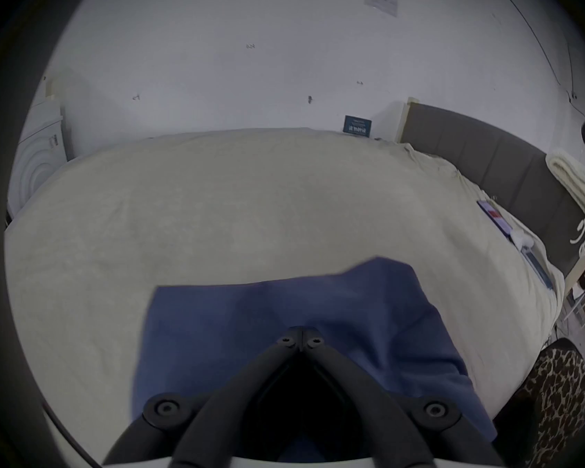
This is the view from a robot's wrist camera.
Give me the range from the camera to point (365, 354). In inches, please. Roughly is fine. About 5 inches from the camera.
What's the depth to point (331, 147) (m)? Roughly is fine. I'd estimate 0.62 meters.
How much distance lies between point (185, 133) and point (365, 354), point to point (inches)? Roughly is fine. Around 45 inches.
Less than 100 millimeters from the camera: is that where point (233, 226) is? No
